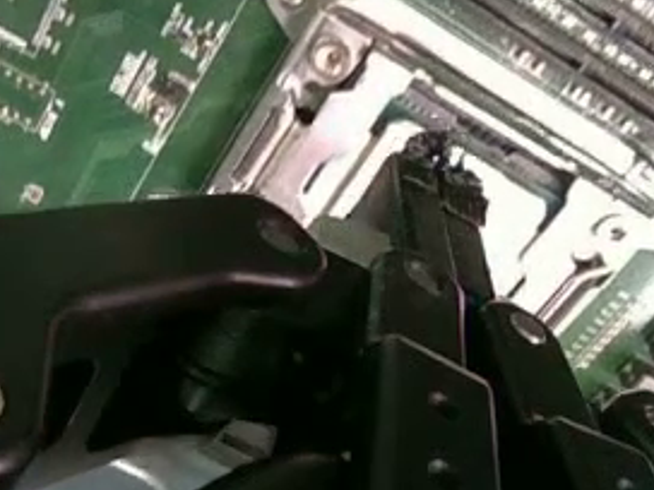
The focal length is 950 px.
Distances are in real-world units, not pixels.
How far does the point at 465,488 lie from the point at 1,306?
0.141 feet

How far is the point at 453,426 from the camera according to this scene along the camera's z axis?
3.55 inches

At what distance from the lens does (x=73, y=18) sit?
187mm

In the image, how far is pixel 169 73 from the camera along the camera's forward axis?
0.192 meters

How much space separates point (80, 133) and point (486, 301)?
10.5cm

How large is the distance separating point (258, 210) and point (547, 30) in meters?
0.088

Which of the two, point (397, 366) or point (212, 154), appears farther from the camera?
point (212, 154)

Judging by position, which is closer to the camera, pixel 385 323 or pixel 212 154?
pixel 385 323

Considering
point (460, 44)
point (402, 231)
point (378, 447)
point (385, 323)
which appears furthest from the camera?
point (460, 44)

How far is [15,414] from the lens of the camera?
0.072 m

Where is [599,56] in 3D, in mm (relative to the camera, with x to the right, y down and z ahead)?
(52, -36, 182)

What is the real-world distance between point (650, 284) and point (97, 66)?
127 mm

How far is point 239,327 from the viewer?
106 mm

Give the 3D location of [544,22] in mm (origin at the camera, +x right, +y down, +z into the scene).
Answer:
(41, -42, 179)

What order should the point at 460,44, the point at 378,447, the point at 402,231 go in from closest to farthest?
the point at 378,447 < the point at 402,231 < the point at 460,44

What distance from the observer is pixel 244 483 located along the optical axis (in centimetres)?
8.3

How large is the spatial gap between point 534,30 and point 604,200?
39mm

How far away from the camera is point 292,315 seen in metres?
0.109

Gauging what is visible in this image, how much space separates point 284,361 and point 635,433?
43 mm

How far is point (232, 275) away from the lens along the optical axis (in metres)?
0.102

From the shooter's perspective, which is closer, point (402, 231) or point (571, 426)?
point (571, 426)

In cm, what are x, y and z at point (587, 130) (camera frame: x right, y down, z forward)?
(5.3, -2.3, 19.1)

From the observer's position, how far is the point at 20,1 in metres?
0.186
